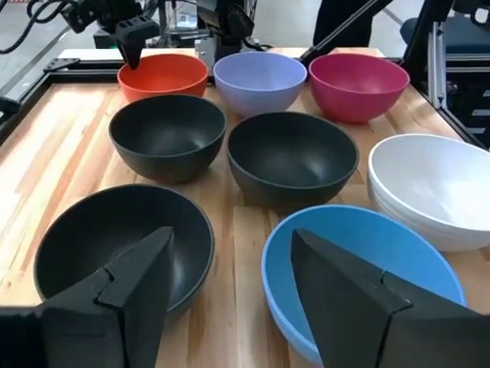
Measured horizontally, which side edge of the photo is a longer distance from the light blue bowl near (354, 226): left or right?

left

Which way should the camera turn, left or right, for the light blue bowl near (354, 226) to still be visible after whatever is at the centre of the current view has left the frame?

right

